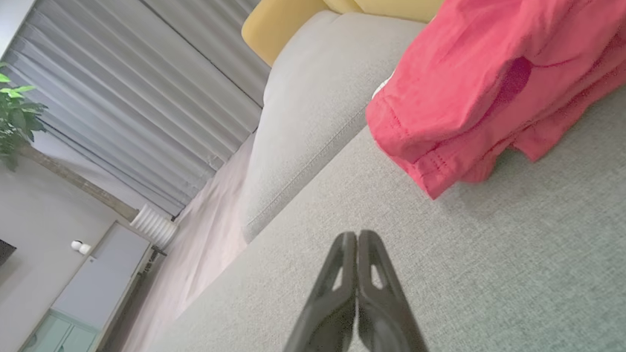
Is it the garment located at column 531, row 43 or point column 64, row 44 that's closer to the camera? the garment located at column 531, row 43
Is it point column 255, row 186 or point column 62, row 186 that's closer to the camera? point column 255, row 186
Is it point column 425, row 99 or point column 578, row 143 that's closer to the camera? point column 578, row 143
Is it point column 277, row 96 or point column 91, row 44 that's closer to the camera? point column 277, row 96
